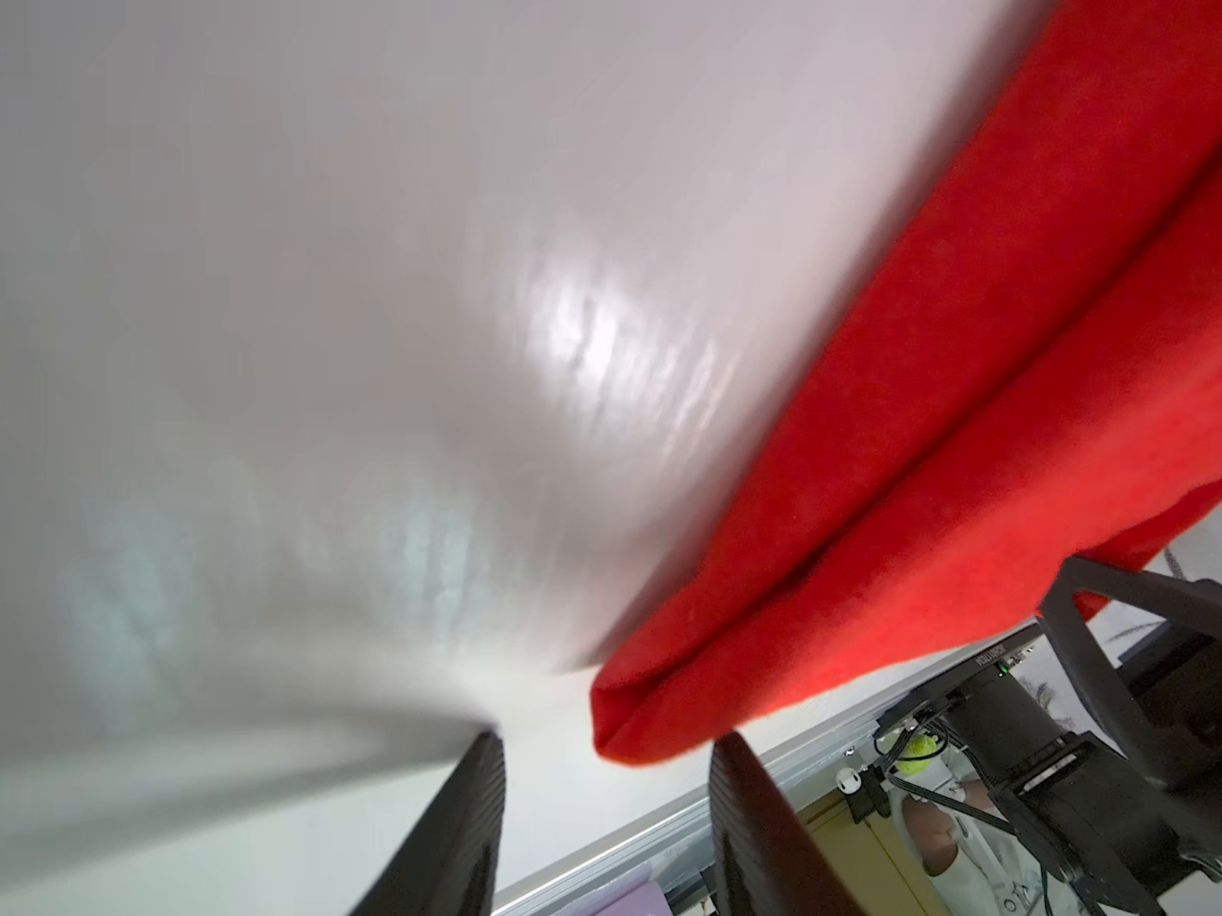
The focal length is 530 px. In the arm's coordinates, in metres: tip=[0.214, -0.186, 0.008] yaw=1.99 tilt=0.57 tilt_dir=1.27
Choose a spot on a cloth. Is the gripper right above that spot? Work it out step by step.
Cloth: at (1147, 350)
Going straight down, the gripper lands at: (582, 753)
Error right in the image ≈ 0.061 m
Error up in the image ≈ 0.071 m
Image right, in the arm's axes = (cos(yaw), sin(yaw)) = (cos(1.99), sin(1.99)) = (-0.407, 0.913)
Image up, in the arm's axes = (-sin(yaw), cos(yaw)) = (-0.913, -0.407)
Move = error right × image right + error up × image up = 0.061 × (-0.407, 0.913) + 0.071 × (-0.913, -0.407) = (-0.090, 0.027) m
Target = tip + move = (0.214, -0.186) + (-0.090, 0.027) = (0.124, -0.159) m
Distance to move = √((-0.090)² + 0.027²) = 0.094 m
Lined up (within 0.02 m)? 0.094 ≥ 0.02, so no
